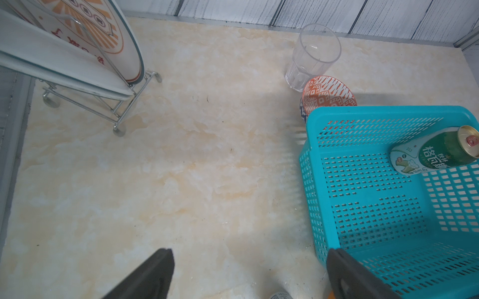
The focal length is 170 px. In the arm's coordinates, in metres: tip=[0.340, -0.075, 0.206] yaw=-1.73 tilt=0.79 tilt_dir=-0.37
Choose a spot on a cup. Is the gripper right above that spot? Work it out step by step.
Cup: at (305, 66)
Going straight down, the gripper lands at: (221, 225)
Offset right in the image: about 0.140 m
Offset up in the image: about 0.261 m
Image right, in the arm's axes = (cos(yaw), sin(yaw)) = (cos(-1.73), sin(-1.73)) = (-0.159, -0.987)
Image up, in the arm's axes = (-sin(yaw), cos(yaw)) = (0.987, -0.159)
Move = offset right * image right + offset up * image up = 0.140 * (-0.159, -0.987) + 0.261 * (0.987, -0.159) = (0.235, -0.180) m
Goal = tip + move = (0.340, -0.075) + (0.235, -0.180) = (0.575, -0.255) m
Length of the move = sqrt(0.235^2 + (-0.180)^2) = 0.296 m
Lined up (within 0.02 m)? 0.296 >= 0.02, so no
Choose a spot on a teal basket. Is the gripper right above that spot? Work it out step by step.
Teal basket: at (403, 222)
Going straight down, the gripper lands at: (221, 225)
Offset right in the image: about 0.366 m
Offset up in the image: about 0.000 m
Image right, in the arm's axes = (cos(yaw), sin(yaw)) = (cos(-1.73), sin(-1.73)) = (-0.159, -0.987)
Image up, in the arm's axes = (-sin(yaw), cos(yaw)) = (0.987, -0.159)
Move = offset right * image right + offset up * image up = 0.366 * (-0.159, -0.987) + 0.000 * (0.987, -0.159) = (-0.058, -0.361) m
Goal = tip + move = (0.340, -0.075) + (-0.058, -0.361) = (0.282, -0.436) m
Length of the move = sqrt((-0.058)^2 + (-0.361)^2) = 0.366 m
Lined up (within 0.02 m)? 0.366 >= 0.02, so no
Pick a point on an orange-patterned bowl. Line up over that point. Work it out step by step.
Orange-patterned bowl: at (325, 91)
Going straight down, the gripper lands at: (221, 225)
Offset right in the image: about 0.198 m
Offset up in the image: about 0.237 m
Image right, in the arm's axes = (cos(yaw), sin(yaw)) = (cos(-1.73), sin(-1.73)) = (-0.159, -0.987)
Image up, in the arm's axes = (-sin(yaw), cos(yaw)) = (0.987, -0.159)
Move = offset right * image right + offset up * image up = 0.198 * (-0.159, -0.987) + 0.237 * (0.987, -0.159) = (0.202, -0.233) m
Goal = tip + move = (0.340, -0.075) + (0.202, -0.233) = (0.542, -0.308) m
Length of the move = sqrt(0.202^2 + (-0.233)^2) = 0.308 m
Lined up already (within 0.02 m)? 0.308 >= 0.02, so no
